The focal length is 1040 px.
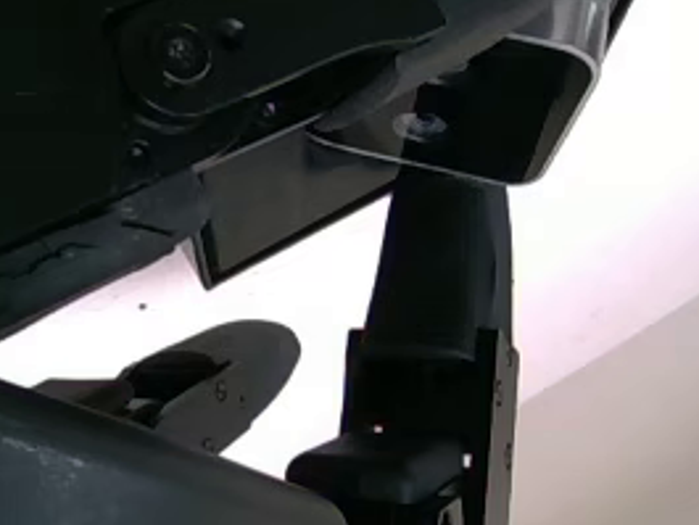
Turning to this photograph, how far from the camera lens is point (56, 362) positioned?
0.852ft

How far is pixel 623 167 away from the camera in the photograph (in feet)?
1.237

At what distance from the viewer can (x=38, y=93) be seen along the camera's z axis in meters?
0.084

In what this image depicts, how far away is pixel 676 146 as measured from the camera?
0.392 metres

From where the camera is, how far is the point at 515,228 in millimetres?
369

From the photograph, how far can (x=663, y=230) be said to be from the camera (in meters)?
0.493

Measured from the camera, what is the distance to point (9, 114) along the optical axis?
8.2cm
